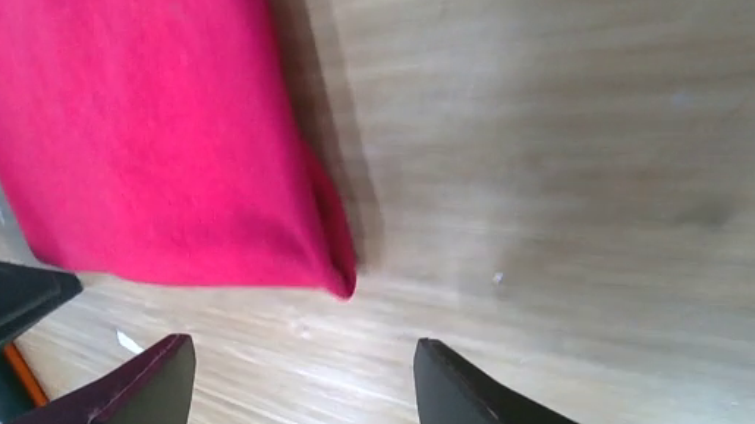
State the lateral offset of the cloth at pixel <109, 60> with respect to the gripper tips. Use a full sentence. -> Seen from the wrist camera, the cloth at pixel <109, 60> is offset from the fingertips by 6.2 centimetres to the left.
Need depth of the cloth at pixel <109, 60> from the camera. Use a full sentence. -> Relative to the camera, the cloth at pixel <109, 60> sits at a depth of 18.2 centimetres.
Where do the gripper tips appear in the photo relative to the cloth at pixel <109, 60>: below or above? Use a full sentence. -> In the photo, the gripper tips are below the cloth at pixel <109, 60>.
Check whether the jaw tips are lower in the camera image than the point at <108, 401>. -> No.
